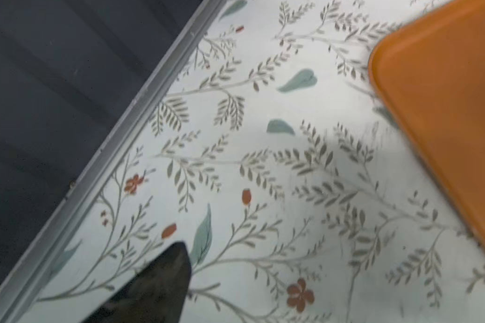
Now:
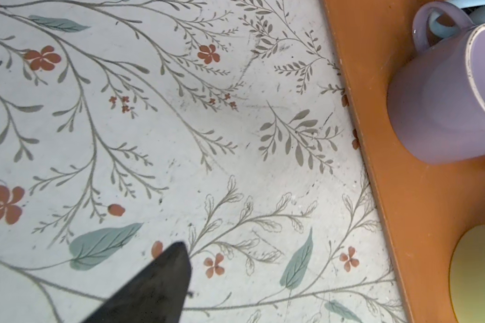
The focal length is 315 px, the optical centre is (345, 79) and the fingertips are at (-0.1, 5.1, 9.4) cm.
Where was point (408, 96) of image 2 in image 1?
out of view
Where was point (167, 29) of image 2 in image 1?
[247, 280]
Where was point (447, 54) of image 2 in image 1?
out of view
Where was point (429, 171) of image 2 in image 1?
out of view
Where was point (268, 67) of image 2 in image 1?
[378, 280]
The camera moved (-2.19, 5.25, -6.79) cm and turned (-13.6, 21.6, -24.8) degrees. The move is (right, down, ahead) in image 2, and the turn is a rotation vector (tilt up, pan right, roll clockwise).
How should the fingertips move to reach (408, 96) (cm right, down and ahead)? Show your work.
Same point in image 1: out of view, so can't triangulate
Depth by eye ≈ 24.7 cm
Right of the camera = (x - centre x) × depth / focal length = (408 - 345) × 24.7 / 315 = 4.9 cm
Down from the camera = (y - centre y) × depth / focal length = (96 - 79) × 24.7 / 315 = 1.3 cm
From the fingertips = (right, down, depth) - fingertips = (4.9, 1.3, 24.7) - (-0.1, 5.1, 9.4) = (5.0, -3.8, 15.3) cm
Would the fingertips close on that exact spot? no
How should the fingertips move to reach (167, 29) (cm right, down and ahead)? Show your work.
Same point in image 1: (247, 280)
Lens distortion: small
Without the rotation = (247, 280) rotated by (13.6, -21.6, 24.8) degrees = (37, 133)
Parallax in x = 37 - 167 = -130 px
Pixels from centre = 37 - 345 = -308 px
Depth = (focal length × move right - pixels from centre × move ahead) / parallax = (315 × (-2.19) - (-308) × (-6.79)) / (-130) = (-689.85 - 2091.32) / (-130) = -2781.17 / (-130) = 21.4 cm
Right of the camera ≈ -12.1 cm
Down from the camera ≈ -3.2 cm
From the fingertips = (right, down, depth) - fingertips = (-12.1, -3.2, 21.4) - (-0.1, 5.1, 9.4) = (-12.0, -8.3, 12.0) cm
Would the fingertips close on that exact spot? no
